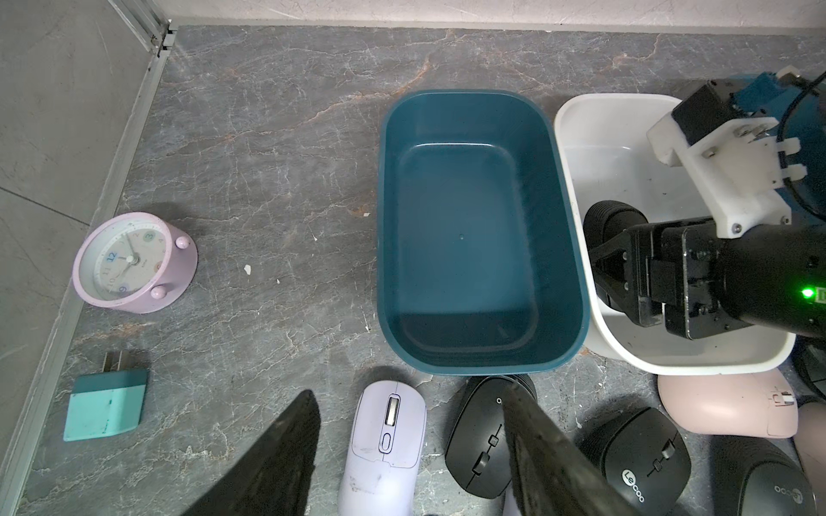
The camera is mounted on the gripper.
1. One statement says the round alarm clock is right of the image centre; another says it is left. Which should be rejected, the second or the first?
the first
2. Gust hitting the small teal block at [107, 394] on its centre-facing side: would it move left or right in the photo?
left
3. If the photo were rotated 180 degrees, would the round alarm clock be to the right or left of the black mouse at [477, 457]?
right
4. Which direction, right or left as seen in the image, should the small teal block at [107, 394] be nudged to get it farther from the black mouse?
left
